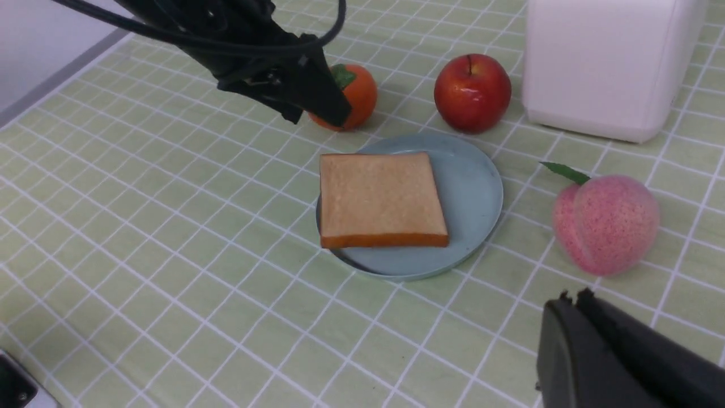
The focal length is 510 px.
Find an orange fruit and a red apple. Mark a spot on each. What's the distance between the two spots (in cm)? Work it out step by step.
Orange fruit: pixel (353, 78), depth: about 59.3 cm
Red apple: pixel (472, 91), depth: about 52.0 cm
Offset in the image plane: about 12.7 cm
Depth offset = 59.3 - 52.0 = 7.3 cm
Total distance = sqrt(offset in the image plane^2 + depth offset^2) = sqrt(12.7^2 + 7.3^2) = 14.6 cm
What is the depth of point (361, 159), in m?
0.535
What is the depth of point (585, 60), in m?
0.445
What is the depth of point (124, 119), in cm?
77.2
